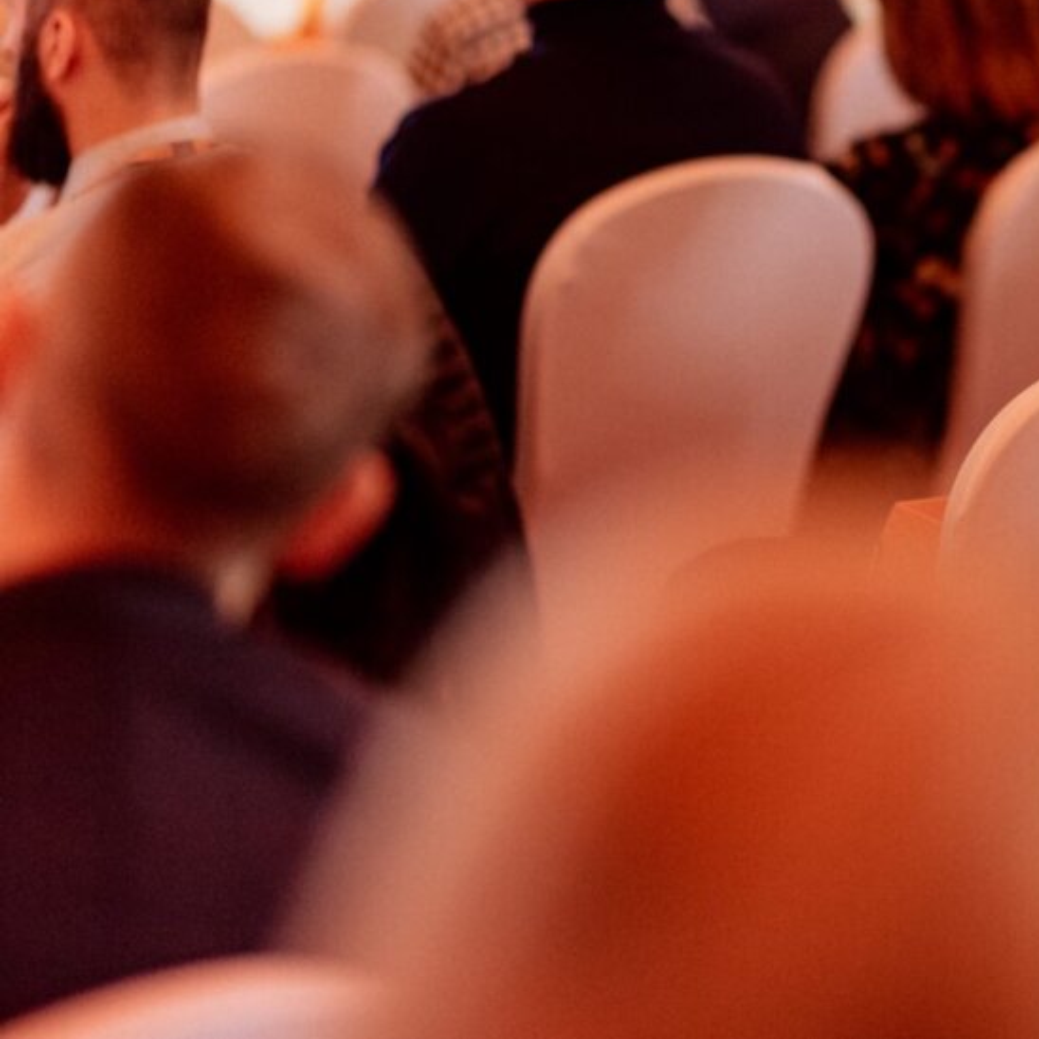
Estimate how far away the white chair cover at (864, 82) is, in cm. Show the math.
Endpoints: (813, 155), (916, 107)
Physical size ≈ 22.4 cm
Size in the image = √((916 - 813)² + (155 - 107)²) = 114 px
Focal length ≈ 5760 px
Distance from the camera = focal length × physical size / size in the image = 5760 × 22.4 / 114 = 1131.8 cm
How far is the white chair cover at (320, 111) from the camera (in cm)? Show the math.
Endpoints: (207, 65), (395, 126)
Physical size ≈ 30.4 cm
Size in the image = √((395 - 207)² + (126 - 65)²) = 198 px
Distance from the camera = focal length × physical size / size in the image = 5760 × 30.4 / 198 = 884.4 cm
